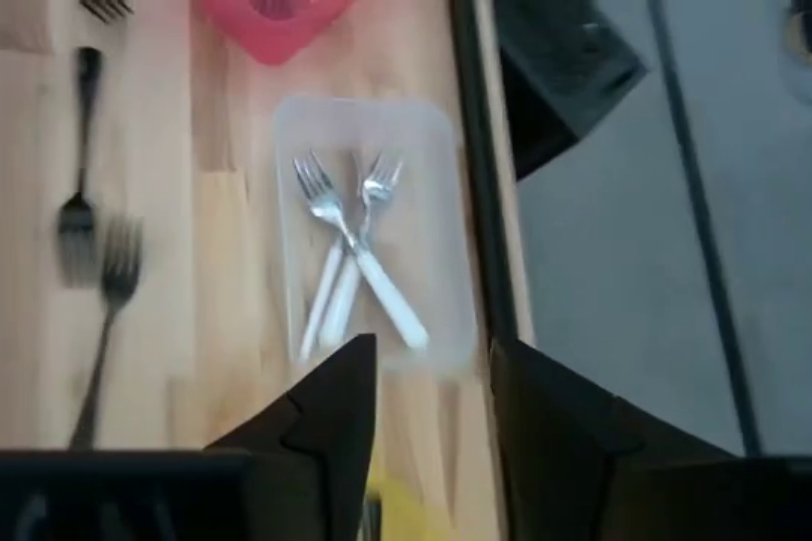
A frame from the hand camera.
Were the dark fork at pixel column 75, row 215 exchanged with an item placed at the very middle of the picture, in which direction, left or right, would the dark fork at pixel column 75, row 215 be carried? right
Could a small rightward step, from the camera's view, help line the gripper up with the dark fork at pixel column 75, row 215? no
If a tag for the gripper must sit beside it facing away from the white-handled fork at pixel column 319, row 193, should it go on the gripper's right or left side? right
